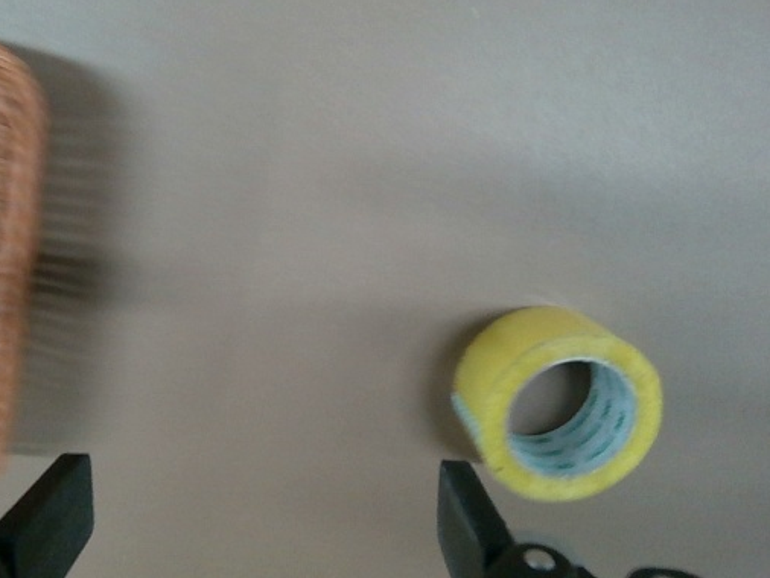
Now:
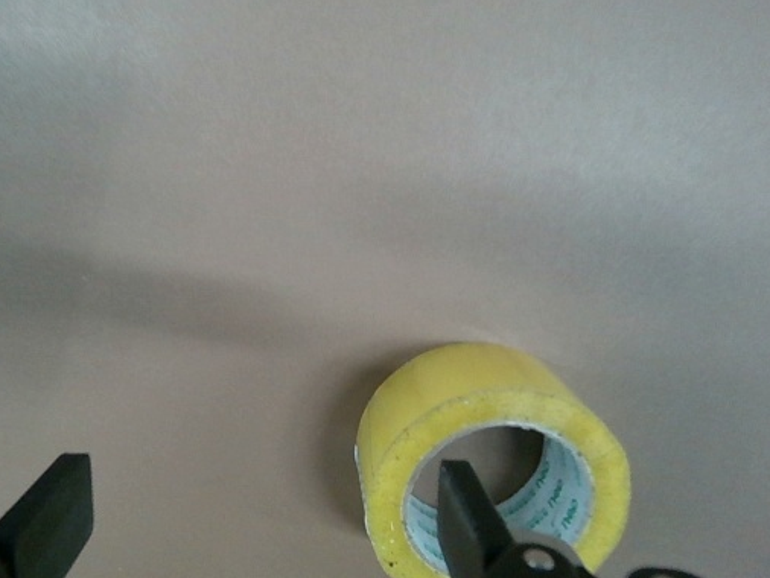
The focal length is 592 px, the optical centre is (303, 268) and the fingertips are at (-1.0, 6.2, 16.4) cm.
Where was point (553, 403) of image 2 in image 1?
[602, 342]
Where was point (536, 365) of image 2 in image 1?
[584, 318]
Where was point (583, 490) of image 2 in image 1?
[629, 402]
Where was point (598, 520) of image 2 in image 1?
[641, 423]
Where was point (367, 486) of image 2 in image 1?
[477, 415]
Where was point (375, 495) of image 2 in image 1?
[484, 421]
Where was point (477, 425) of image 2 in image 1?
[552, 362]
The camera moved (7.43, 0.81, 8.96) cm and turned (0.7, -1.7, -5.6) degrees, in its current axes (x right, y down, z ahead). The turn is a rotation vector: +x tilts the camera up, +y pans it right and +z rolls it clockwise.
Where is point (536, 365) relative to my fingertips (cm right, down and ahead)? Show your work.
In image 1: (584, 318)
Lens distortion: small
Without the rotation = (584, 318) rotated by (-0.7, 1.7, 5.6) degrees = (600, 355)
Disparity in x = 600 - 536 = 64 px
Pixels from centre = 600 - 303 = 297 px
Depth = (focal length * move right - pixels from centre * move ahead) / disparity = (592 * 7.43 - 297 * 8.96) / 64 = (4398.56 - 2661.12) / 64 = 1737.44 / 64 = 27.1 cm
Right of the camera = (x - centre x) * depth / focal length = (536 - 303) * 27.1 / 592 = 10.7 cm
Down from the camera = (y - centre y) * depth / focal length = (365 - 268) * 27.1 / 592 = 4.4 cm
Offset = (right, down, depth) - fingertips = (10.7, 4.4, 27.1) - (-1.0, 6.2, 16.4) = (11.7, -1.8, 10.7) cm
Would the fingertips close on that exact spot? no
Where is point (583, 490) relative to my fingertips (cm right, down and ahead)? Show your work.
In image 1: (629, 402)
Lens distortion: small
Without the rotation = (629, 402) rotated by (-0.7, 1.7, 5.6) degrees = (638, 445)
Disparity in x = 638 - 583 = 55 px
Pixels from centre = 638 - 303 = 335 px
Depth = (focal length * move right - pixels from centre * move ahead) / disparity = (592 * 7.43 - 335 * 8.96) / 55 = (4398.56 - 3001.6) / 55 = 1396.96 / 55 = 25.4 cm
Right of the camera ≈ 12.2 cm
Down from the camera ≈ 9.7 cm
Offset = (right, down, depth) - fingertips = (12.2, 9.7, 25.4) - (-1.0, 6.2, 16.4) = (13.2, 3.5, 9.0) cm
Would the fingertips close on that exact spot? no
